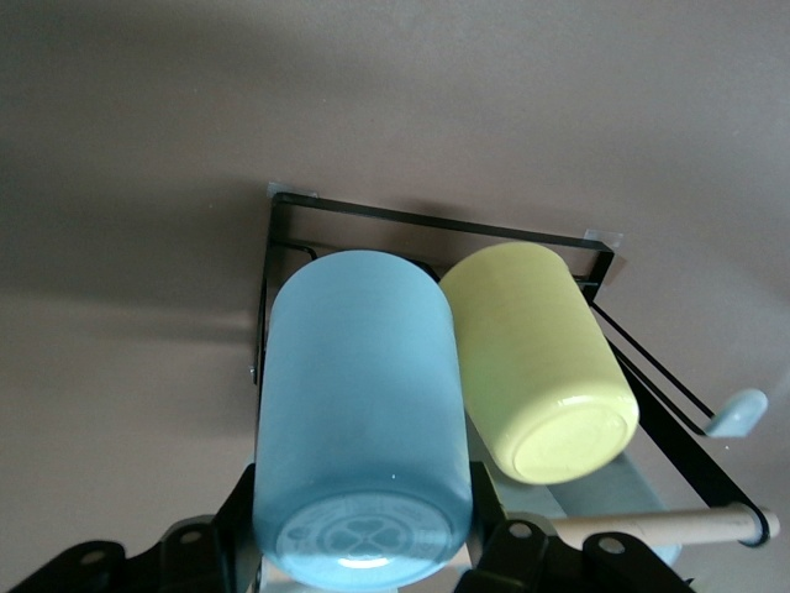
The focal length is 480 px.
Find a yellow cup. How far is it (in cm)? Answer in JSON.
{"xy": [537, 366], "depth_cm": 17.0}
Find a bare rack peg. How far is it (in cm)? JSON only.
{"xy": [738, 412], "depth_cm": 19.5}
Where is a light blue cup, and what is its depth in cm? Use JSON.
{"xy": [365, 408], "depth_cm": 12.4}
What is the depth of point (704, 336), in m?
0.419
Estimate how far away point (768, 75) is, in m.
0.299
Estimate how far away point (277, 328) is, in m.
0.161
